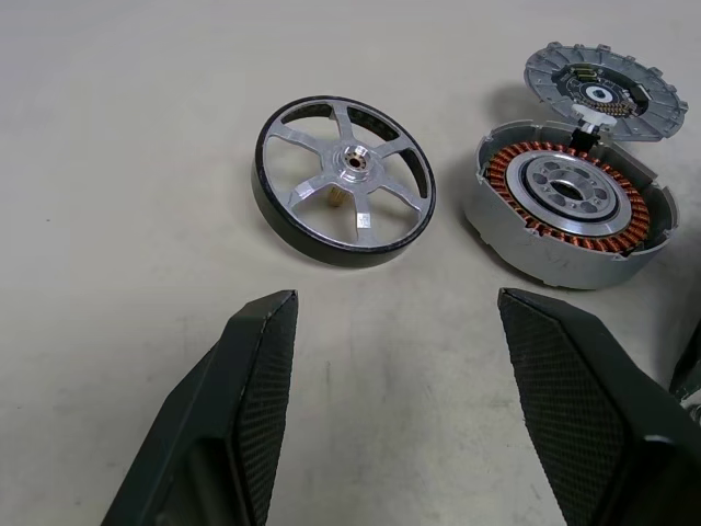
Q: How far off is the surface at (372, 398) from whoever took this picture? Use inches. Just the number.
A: 5.6
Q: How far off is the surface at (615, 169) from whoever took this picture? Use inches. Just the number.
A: 8.3
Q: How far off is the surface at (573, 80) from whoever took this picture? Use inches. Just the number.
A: 9.3
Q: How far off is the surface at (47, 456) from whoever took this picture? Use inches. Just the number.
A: 4.5
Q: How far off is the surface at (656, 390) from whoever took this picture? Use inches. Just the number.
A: 2.4
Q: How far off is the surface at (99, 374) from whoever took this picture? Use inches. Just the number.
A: 5.1
